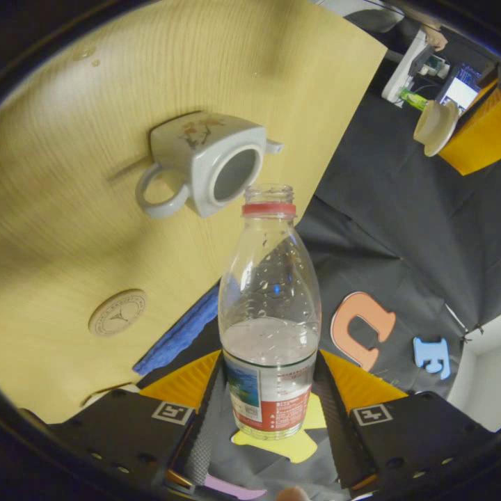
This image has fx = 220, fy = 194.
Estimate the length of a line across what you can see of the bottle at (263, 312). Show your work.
True size ≈ 5.3 cm
Opposite edges: (218, 312), (321, 312)
Size in the image = 321 − 218 = 103 px
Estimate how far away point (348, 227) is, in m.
0.986
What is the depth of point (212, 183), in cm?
16.0
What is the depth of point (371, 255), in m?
0.943
